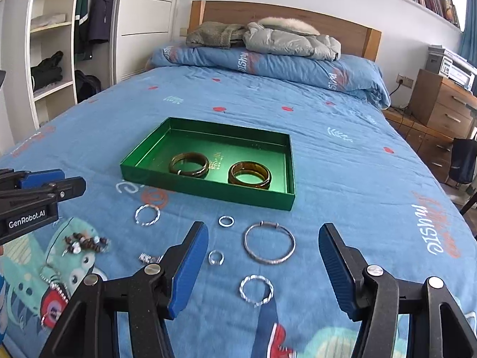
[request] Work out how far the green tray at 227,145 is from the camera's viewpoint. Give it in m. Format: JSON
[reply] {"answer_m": 0.487}
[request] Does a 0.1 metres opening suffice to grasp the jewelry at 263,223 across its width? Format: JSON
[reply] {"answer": true}
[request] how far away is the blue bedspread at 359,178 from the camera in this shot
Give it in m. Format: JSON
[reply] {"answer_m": 0.472}
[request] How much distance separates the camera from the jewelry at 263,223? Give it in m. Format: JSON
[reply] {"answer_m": 0.317}
